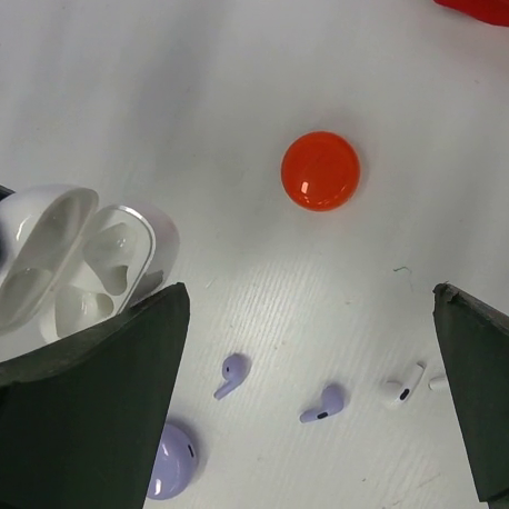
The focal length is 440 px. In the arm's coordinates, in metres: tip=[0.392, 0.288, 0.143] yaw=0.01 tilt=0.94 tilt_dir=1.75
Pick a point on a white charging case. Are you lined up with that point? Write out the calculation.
White charging case: pixel (71, 259)
Going straight down, the gripper lands at: (357, 277)
Error right in the image ≈ -0.056 m
Error up in the image ≈ 0.012 m
Image right, in the arm's axes = (cos(yaw), sin(yaw)) = (cos(0.01), sin(0.01)) = (1.000, 0.010)
Image up, in the arm's axes = (-sin(yaw), cos(yaw)) = (-0.010, 1.000)
Move = error right × image right + error up × image up = -0.056 × (1.000, 0.010) + 0.012 × (-0.010, 1.000) = (-0.056, 0.011) m
Target = tip + move = (0.392, 0.288) + (-0.056, 0.011) = (0.336, 0.299) m
Length of the move = √((-0.056)² + 0.011²) = 0.057 m
Lined up (within 0.02 m)? 0.057 ≥ 0.02, so no
